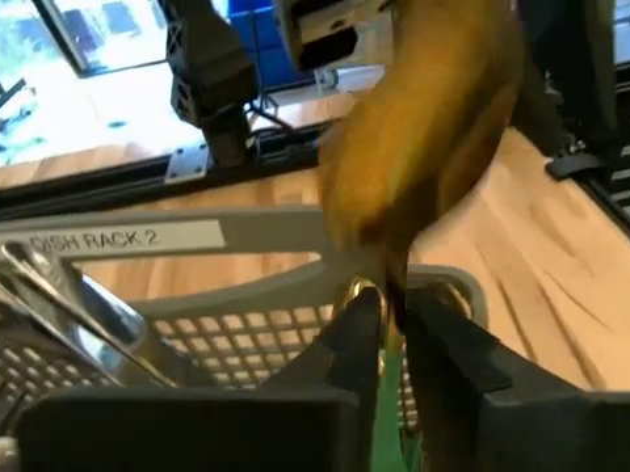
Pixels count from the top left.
Input: which one closer to camera, the surface at (x=574, y=308) or the surface at (x=424, y=341)?
Output: surface at (x=424, y=341)
Input: Can you tell if the surface at (x=226, y=180) is more than 90 centimeters away from the camera?
Output: No
Input: Please verify whether the lens is less than 8.7 centimeters from the surface at (x=337, y=374).
Output: Yes
